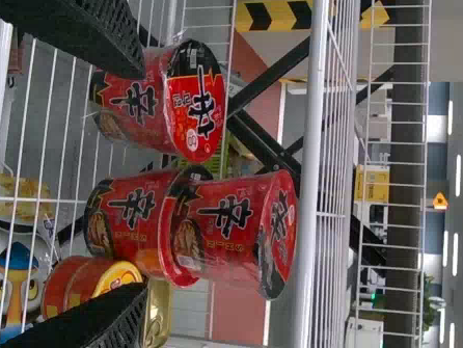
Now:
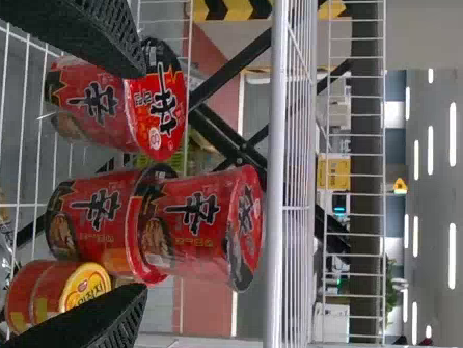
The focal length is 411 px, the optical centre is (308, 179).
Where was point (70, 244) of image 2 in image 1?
[105, 242]
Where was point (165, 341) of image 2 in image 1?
[194, 345]
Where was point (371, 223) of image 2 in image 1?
[409, 236]
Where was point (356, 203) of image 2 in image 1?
[394, 214]
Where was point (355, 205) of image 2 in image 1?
[393, 216]
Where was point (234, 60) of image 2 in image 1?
[274, 67]
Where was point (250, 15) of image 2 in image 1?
[293, 25]
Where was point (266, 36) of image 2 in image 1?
[307, 43]
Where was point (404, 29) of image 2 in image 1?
[449, 40]
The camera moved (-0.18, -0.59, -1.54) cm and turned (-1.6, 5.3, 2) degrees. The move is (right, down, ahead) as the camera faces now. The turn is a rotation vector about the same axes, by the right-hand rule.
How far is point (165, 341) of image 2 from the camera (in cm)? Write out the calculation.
In image 1: (194, 345)
Lens distortion: small
Without the rotation = (194, 345) rotated by (1.6, -5.3, -2) degrees = (159, 341)
Shift in x = 159 − 165 = -6 px, too small to triangulate
Depth ≈ 54.4 cm
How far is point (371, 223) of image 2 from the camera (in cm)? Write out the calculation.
In image 1: (409, 236)
Lens distortion: small
Without the rotation = (409, 236) rotated by (1.6, -5.3, -2) degrees = (371, 221)
Shift in y = 221 − 223 = -2 px, too small to triangulate
Depth ≈ 57.4 cm
